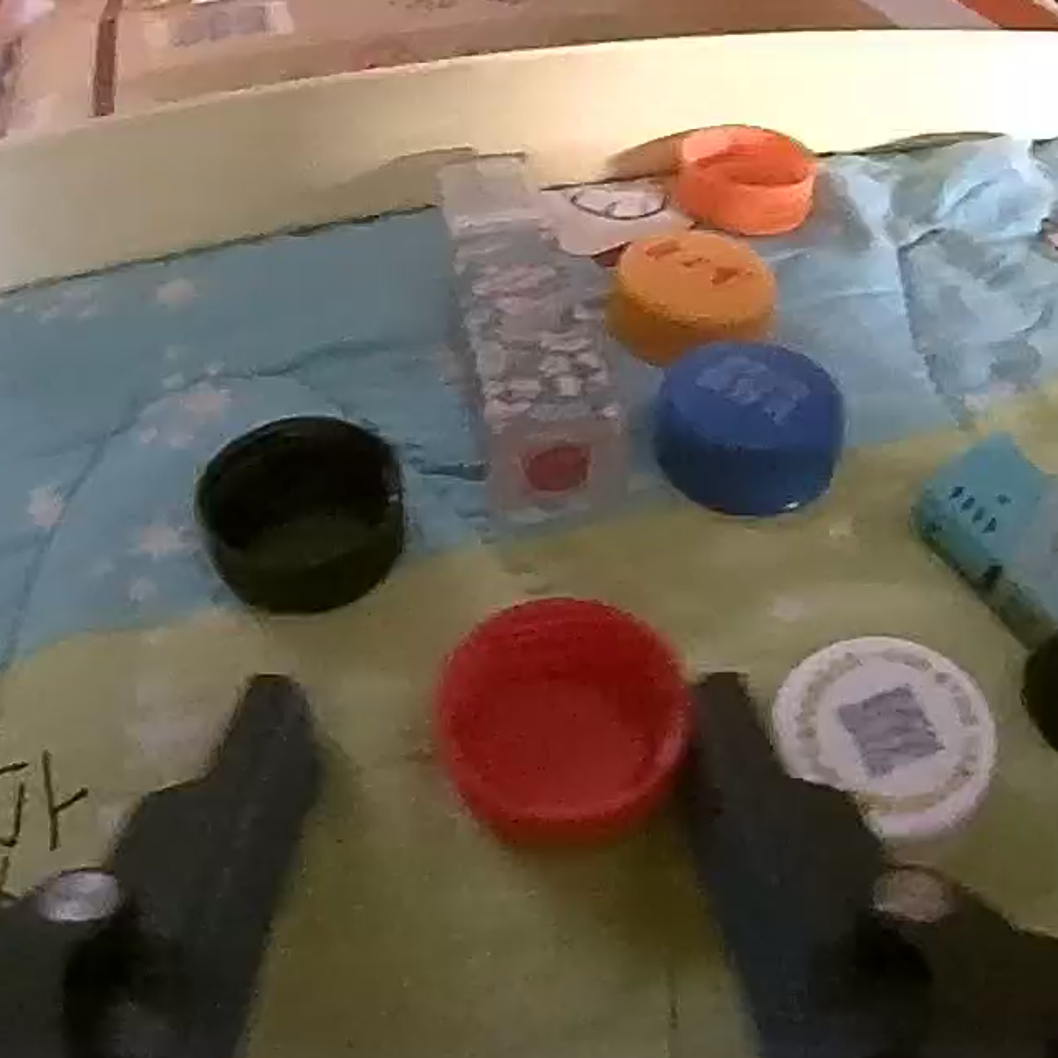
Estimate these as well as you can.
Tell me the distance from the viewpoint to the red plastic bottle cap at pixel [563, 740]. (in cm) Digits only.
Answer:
11.7
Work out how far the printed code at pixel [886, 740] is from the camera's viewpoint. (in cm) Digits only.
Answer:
11.1
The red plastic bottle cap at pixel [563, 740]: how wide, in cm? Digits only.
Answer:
2.9
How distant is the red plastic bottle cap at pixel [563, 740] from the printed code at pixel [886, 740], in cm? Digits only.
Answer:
3.9
